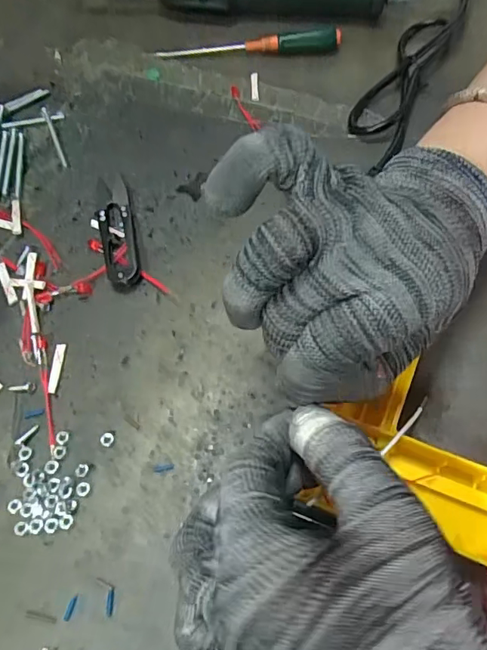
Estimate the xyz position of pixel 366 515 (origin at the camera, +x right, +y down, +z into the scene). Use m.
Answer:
(0.039, 0.060, 0.148)

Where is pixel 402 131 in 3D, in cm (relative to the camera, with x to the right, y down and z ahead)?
(11.7, -13.9, 35.5)

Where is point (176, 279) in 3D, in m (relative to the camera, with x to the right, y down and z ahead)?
(-0.041, -0.027, 0.317)

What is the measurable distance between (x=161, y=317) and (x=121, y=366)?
0.128 ft

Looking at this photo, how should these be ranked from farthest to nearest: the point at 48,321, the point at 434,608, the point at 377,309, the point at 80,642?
the point at 48,321, the point at 80,642, the point at 377,309, the point at 434,608

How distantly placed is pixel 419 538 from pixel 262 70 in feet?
1.242

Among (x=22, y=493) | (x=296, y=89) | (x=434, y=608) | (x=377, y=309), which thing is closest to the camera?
(x=434, y=608)

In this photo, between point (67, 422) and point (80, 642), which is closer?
point (80, 642)

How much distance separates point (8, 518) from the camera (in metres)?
0.259

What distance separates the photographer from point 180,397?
0.925 ft

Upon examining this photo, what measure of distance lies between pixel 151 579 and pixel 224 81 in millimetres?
352

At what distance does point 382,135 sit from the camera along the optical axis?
1.169ft

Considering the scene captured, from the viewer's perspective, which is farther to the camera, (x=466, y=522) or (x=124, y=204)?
(x=124, y=204)

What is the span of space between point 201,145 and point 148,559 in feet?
0.890

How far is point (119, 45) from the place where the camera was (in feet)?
1.375

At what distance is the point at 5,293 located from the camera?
1.044 ft

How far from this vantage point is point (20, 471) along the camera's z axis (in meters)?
0.267

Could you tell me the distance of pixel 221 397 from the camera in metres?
0.280

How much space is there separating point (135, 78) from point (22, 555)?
0.340 m

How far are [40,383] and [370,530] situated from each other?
21.2 cm

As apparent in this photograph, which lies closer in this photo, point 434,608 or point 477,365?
point 434,608

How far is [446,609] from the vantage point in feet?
0.437

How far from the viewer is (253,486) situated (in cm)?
16.9
